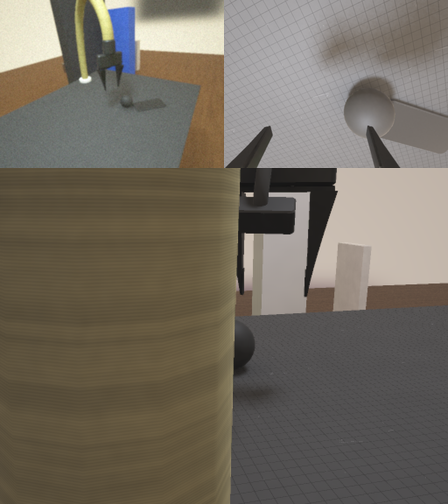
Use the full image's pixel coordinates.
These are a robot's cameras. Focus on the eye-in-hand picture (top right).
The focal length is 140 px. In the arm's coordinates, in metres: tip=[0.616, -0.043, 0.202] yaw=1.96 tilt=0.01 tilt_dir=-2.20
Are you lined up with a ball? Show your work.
Ball: pixel (369, 112)
Going straight down, the gripper lands at: (326, 73)
Error right in the image ≈ 0.051 m
Error up in the image ≈ -0.022 m
Image right, in the arm's axes = (cos(yaw), sin(yaw)) = (cos(1.96), sin(1.96)) = (-0.379, 0.925)
Image up, in the arm's axes = (-sin(yaw), cos(yaw)) = (-0.925, -0.379)
Move = error right × image right + error up × image up = 0.051 × (-0.379, 0.925) + (-0.022) × (-0.925, -0.379) = (0.001, 0.056) m
New position = tip + move = (0.616, -0.043) + (0.001, 0.056) = (0.617, 0.013) m
Length of the move = √(0.001² + 0.056²) = 0.056 m
Lined up (within 0.02 m)? 0.056 ≥ 0.02, so no
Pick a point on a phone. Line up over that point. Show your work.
Phone: pixel (419, 128)
Going straight down, the gripper lands at: (326, 73)
Error right in the image ≈ 0.155 m
Error up in the image ≈ -0.095 m
Image right, in the arm's axes = (cos(yaw), sin(yaw)) = (cos(1.96), sin(1.96)) = (-0.379, 0.925)
Image up, in the arm's axes = (-sin(yaw), cos(yaw)) = (-0.925, -0.379)
Move = error right × image right + error up × image up = 0.155 × (-0.379, 0.925) + (-0.095) × (-0.925, -0.379) = (0.029, 0.179) m
New position = tip + move = (0.616, -0.043) + (0.029, 0.179) = (0.645, 0.136) m
Length of the move = √(0.029² + 0.179²) = 0.181 m
Already lined up (within 0.02 m)? 0.181 ≥ 0.02, so no
